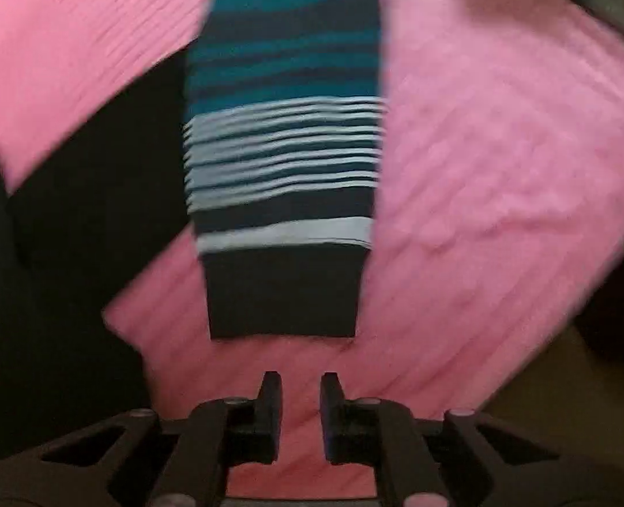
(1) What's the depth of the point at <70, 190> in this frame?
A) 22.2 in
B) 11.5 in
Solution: B) 11.5 in
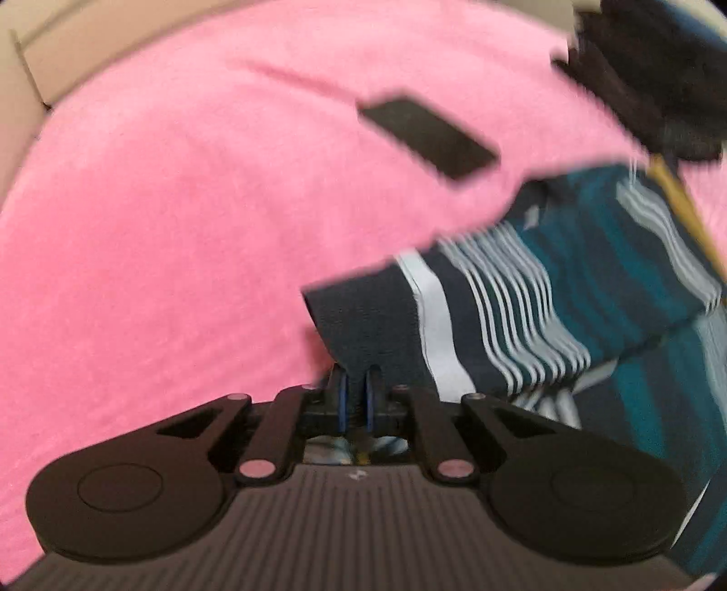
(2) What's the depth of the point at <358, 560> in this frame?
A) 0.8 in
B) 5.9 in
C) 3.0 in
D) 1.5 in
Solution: D) 1.5 in
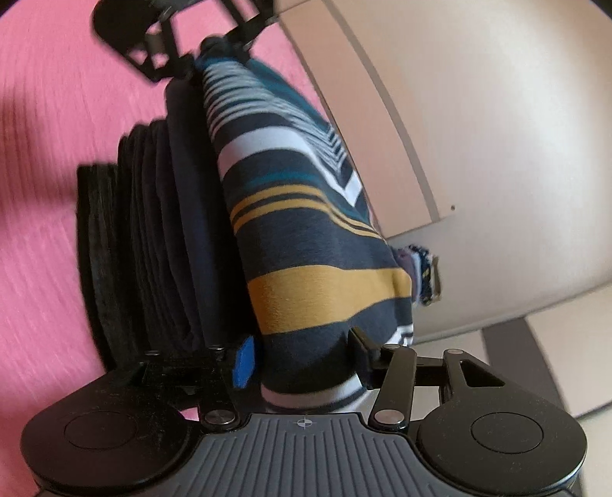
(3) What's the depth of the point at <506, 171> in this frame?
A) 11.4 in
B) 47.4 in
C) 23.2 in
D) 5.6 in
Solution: B) 47.4 in
